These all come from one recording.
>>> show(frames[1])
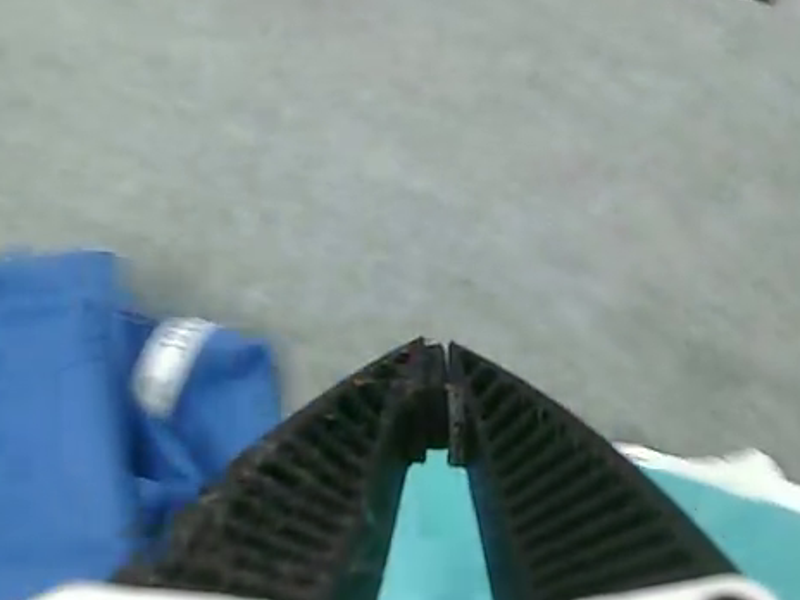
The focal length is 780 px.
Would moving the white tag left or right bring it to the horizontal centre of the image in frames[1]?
right
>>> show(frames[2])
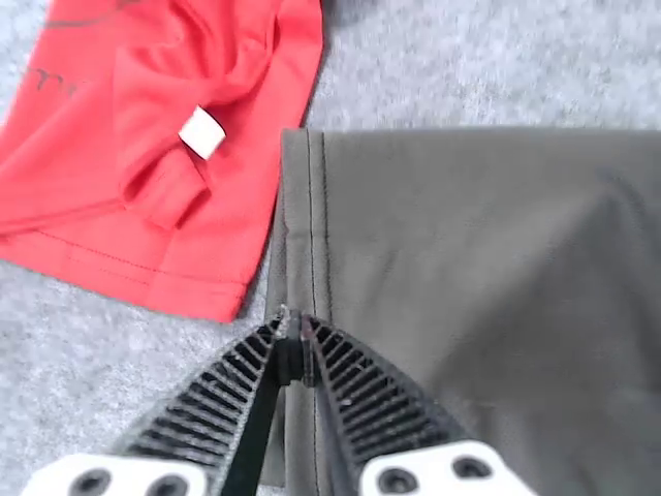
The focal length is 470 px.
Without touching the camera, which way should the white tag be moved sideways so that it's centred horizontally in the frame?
right
